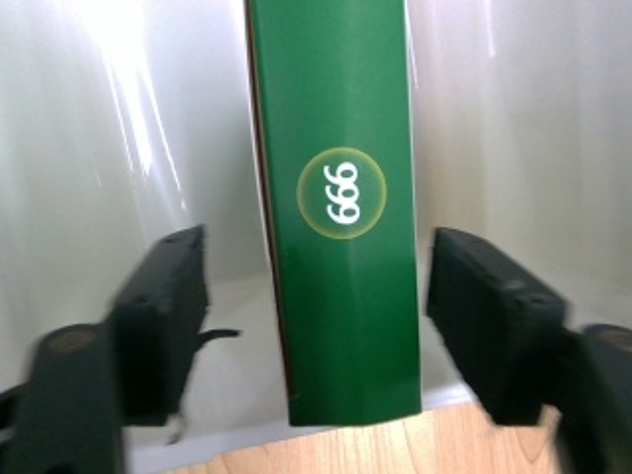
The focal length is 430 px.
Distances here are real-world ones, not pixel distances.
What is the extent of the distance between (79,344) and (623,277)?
0.133 m

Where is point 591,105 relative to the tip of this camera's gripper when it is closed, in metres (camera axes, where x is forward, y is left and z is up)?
(0.011, -0.076, 0.043)

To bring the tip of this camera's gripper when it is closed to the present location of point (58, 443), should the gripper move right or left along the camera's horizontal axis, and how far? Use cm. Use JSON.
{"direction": "left", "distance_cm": 3.0}

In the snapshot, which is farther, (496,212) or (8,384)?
(496,212)

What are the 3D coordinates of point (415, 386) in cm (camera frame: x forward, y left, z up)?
(9.4, -2.1, -3.2)

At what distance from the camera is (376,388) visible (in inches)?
4.08

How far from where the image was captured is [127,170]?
0.207m

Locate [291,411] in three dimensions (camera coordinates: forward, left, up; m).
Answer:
(0.105, 0.006, -0.043)

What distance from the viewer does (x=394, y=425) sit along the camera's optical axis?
9.87 inches

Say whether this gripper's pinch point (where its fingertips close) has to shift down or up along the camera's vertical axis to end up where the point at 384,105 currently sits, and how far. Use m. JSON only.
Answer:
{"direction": "up", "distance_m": 0.033}

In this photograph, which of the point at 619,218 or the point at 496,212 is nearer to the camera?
the point at 619,218

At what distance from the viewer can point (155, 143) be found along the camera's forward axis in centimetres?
20.7

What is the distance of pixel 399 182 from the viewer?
9.5 cm

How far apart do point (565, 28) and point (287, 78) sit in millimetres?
98

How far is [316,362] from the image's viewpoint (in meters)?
0.102

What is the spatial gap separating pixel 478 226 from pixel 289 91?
0.471 ft

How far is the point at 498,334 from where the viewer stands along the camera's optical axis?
75mm

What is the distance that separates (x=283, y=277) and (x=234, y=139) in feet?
0.446

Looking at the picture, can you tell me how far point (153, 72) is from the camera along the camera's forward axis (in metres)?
0.202

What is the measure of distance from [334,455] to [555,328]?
0.212m

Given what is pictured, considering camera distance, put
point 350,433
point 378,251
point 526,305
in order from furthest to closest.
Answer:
point 350,433 → point 378,251 → point 526,305

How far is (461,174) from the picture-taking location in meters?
0.202

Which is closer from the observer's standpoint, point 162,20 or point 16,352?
point 16,352

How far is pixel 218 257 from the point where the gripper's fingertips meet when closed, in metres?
0.120

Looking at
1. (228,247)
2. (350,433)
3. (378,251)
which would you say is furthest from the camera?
(350,433)

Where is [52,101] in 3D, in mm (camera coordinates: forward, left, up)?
(190, 123, 63)

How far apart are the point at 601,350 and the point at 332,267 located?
0.050 m
